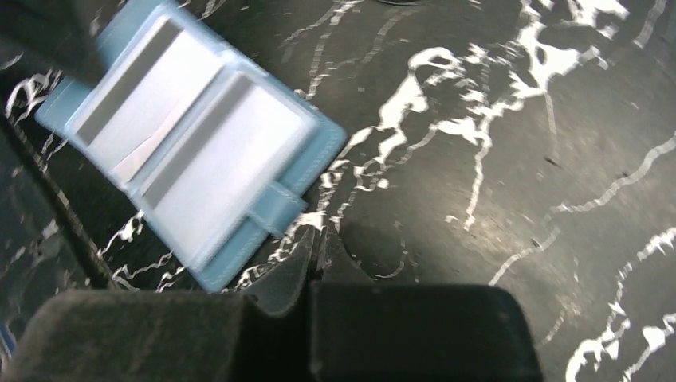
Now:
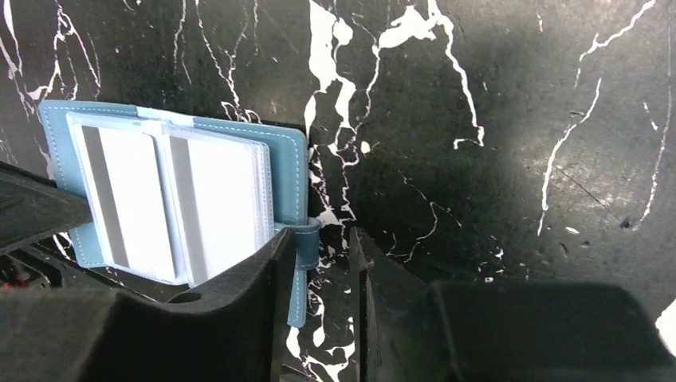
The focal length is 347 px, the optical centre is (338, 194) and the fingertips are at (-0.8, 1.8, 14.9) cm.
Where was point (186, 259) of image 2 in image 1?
[154, 173]
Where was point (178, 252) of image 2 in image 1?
[152, 163]
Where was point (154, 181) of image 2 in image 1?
[193, 93]
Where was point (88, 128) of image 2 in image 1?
[171, 26]
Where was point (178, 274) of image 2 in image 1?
[132, 180]
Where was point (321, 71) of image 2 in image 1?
[387, 116]
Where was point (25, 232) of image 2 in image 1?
[33, 44]
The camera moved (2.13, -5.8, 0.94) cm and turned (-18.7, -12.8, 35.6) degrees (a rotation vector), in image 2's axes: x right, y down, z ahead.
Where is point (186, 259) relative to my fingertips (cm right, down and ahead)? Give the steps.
In image 1: (154, 173)
Lens distortion: small
Without the rotation = (154, 173) rotated by (18.7, 12.8, -35.6) degrees = (225, 152)
Disparity in y = 152 - 259 = -107 px
Pixels from centre = 152 - 194 = -42 px
Depth = (focal length * move down - pixels from centre * move ahead) / disparity = (347 * (-5.8) - (-42) * 0.94) / (-107) = (-2012.6 - (-39.48)) / (-107) = -1973.12 / (-107) = 18.4 cm
Right of the camera = (x - centre x) * depth / focal length = (186 - 338) * 18.4 / 347 = -8.1 cm
Down from the camera = (y - centre y) * depth / focal length = (259 - 194) * 18.4 / 347 = 3.4 cm
From the fingertips = (right, down, depth) - fingertips = (-8.1, 3.4, 18.4) - (-0.8, 1.8, 14.9) = (-7.3, 1.6, 3.5) cm
Between the fingers? no
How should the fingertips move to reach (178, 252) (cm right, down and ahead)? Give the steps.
In image 1: (152, 163)
Lens distortion: small
Without the rotation = (152, 163) rotated by (18.7, 12.8, -35.6) degrees = (217, 146)
Disparity in y = 146 - 252 = -106 px
Pixels from centre = 146 - 194 = -48 px
Depth = (focal length * move down - pixels from centre * move ahead) / disparity = (347 * (-5.8) - (-48) * 0.94) / (-106) = (-2012.6 - (-45.12)) / (-106) = -1967.48 / (-106) = 18.6 cm
Right of the camera = (x - centre x) * depth / focal length = (178 - 338) * 18.6 / 347 = -8.6 cm
Down from the camera = (y - centre y) * depth / focal length = (252 - 194) * 18.6 / 347 = 3.1 cm
From the fingertips = (right, down, depth) - fingertips = (-8.6, 3.1, 18.6) - (-0.8, 1.8, 14.9) = (-7.8, 1.3, 3.7) cm
Between the fingers? no
